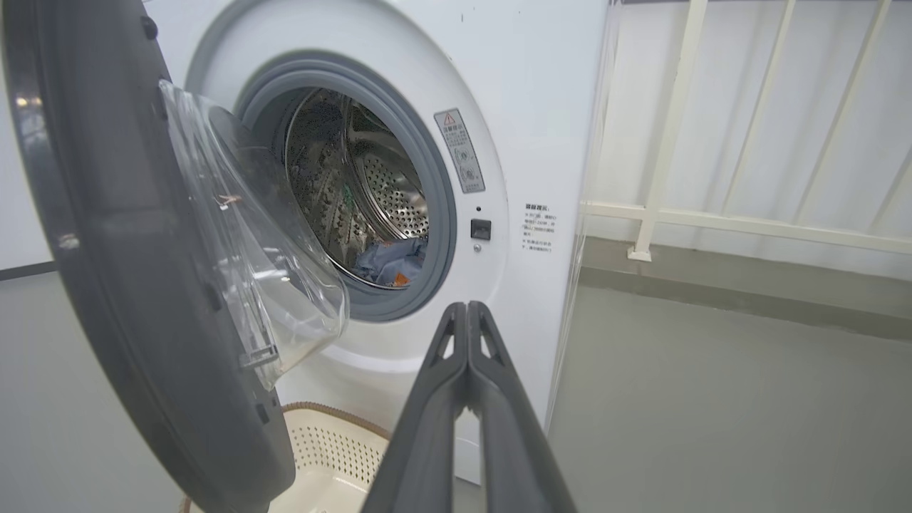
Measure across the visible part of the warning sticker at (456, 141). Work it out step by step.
True span ≈ 7.9 cm
Edges: (445, 111), (476, 192)
Span in the image = √((476 − 445)² + (192 − 111)²) = 87 px
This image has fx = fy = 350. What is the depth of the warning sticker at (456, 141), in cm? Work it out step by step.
Distance = focal length × true span / span in the image = 350 × 7.9 / 87 = 31.8 cm
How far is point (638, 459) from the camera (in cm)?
58.4
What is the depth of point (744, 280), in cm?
98.3
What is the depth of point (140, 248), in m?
0.130
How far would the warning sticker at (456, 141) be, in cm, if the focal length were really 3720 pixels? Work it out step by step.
Distance = focal length × true span / span in the image = 3720 × 7.9 / 87 = 337.8 cm
